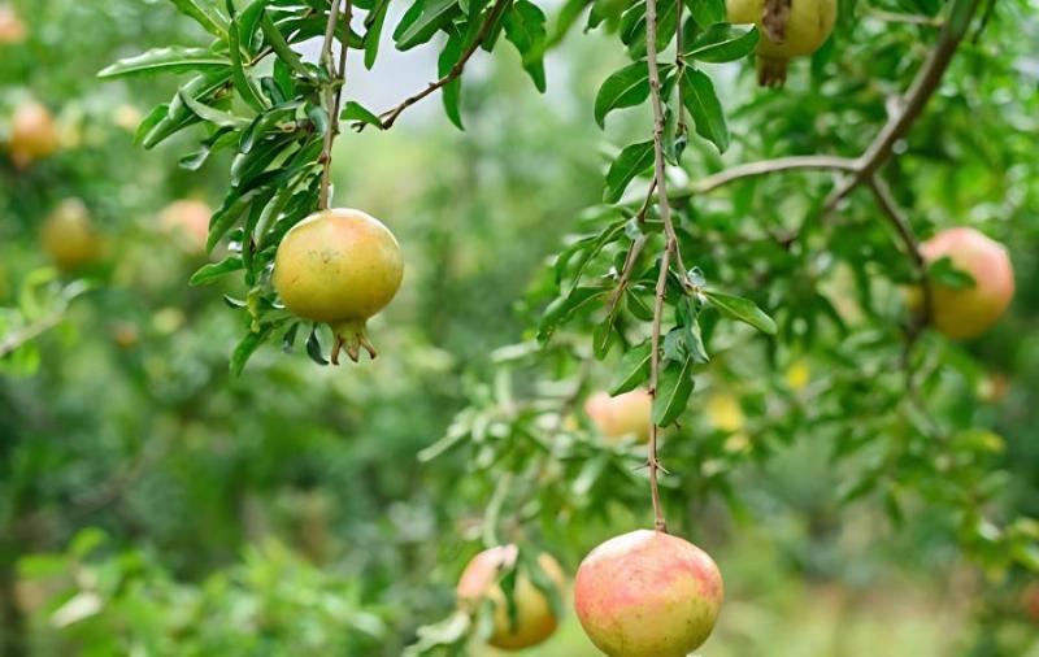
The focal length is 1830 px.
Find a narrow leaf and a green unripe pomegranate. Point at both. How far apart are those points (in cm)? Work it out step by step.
Narrow leaf: at (742, 310), depth ≈ 93.9 cm
Green unripe pomegranate: at (339, 273), depth ≈ 90.4 cm
Difference across the image ≈ 20.4 cm
Depth difference = 93.9 - 90.4 = 3.5 cm
Straight-line distance = √(difference across the image² + depth difference²) = √(20.4² + 3.5²) = 20.7 cm
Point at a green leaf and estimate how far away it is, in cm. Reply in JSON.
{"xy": [166, 62], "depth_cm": 97.5}
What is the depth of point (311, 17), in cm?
97.5
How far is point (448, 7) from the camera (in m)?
0.99
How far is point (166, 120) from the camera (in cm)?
93.4
